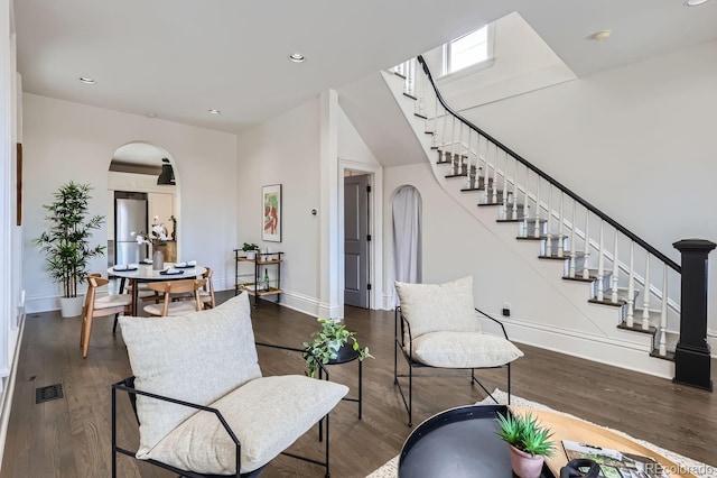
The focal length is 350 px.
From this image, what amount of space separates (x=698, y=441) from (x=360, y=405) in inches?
79.1

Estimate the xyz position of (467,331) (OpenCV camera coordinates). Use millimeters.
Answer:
(805, 681, 2609)

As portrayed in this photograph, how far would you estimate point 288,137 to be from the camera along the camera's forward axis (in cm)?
548

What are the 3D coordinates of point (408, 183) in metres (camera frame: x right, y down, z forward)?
(0.72, -0.80, 5.08)

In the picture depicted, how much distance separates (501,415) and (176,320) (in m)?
1.49

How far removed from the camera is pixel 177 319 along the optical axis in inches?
63.7

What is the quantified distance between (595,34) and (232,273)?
251 inches

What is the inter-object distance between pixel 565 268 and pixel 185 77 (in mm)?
4761

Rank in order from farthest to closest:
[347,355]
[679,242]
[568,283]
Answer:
[568,283]
[679,242]
[347,355]

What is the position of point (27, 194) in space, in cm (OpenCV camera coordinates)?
(-452, -60, 484)

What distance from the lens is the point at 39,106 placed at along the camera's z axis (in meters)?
4.89

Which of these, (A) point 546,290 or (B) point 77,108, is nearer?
(A) point 546,290

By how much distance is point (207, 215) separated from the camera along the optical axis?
21.4 ft

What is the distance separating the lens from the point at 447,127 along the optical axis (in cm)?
498

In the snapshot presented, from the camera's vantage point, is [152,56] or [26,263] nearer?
[152,56]

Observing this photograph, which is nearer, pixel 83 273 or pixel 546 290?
pixel 546 290

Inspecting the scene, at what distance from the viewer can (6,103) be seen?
187 centimetres

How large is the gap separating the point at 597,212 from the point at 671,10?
166 centimetres

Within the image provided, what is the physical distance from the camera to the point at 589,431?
1.52m

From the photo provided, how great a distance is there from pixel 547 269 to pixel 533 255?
20cm

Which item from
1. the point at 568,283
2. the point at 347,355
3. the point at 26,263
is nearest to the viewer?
the point at 347,355

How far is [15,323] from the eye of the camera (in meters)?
3.17

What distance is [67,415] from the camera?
2334mm
